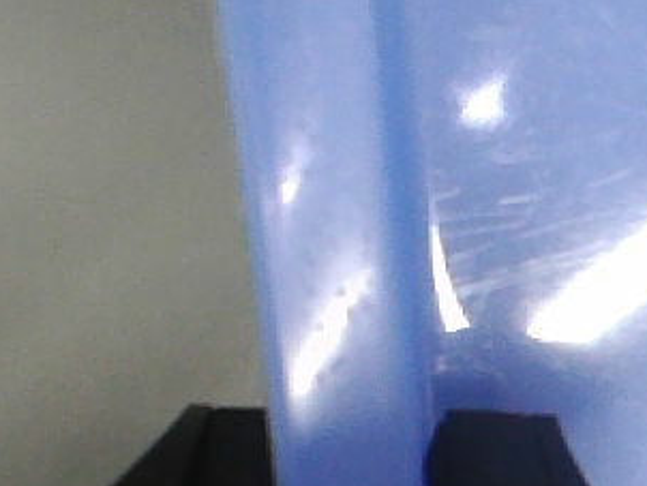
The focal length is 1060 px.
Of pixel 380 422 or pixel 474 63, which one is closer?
pixel 380 422

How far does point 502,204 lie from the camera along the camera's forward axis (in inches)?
5.17

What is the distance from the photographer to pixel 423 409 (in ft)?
0.31

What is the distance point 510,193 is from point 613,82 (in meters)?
0.02

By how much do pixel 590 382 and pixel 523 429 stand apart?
0.112 feet

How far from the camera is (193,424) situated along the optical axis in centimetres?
10.5

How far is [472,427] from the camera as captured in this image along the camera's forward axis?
104mm

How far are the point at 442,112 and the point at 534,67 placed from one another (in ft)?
0.04

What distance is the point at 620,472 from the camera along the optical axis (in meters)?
0.14

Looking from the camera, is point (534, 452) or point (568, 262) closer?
point (534, 452)

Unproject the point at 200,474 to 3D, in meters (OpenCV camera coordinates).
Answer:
(-0.011, 0.021, 0.097)

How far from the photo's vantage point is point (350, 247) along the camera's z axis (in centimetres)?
8.8

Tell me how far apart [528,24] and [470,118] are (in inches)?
0.52

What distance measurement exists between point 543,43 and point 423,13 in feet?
0.05

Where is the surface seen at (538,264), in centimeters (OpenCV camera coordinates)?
(2.7, 0.3, 13.2)

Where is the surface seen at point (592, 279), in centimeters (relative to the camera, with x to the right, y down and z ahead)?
(3.3, 0.5, 13.2)

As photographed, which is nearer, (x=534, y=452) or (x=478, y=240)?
(x=534, y=452)

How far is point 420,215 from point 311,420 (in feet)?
0.17

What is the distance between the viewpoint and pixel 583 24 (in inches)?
5.01

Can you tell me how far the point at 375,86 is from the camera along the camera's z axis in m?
0.09

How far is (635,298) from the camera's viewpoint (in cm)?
13.2
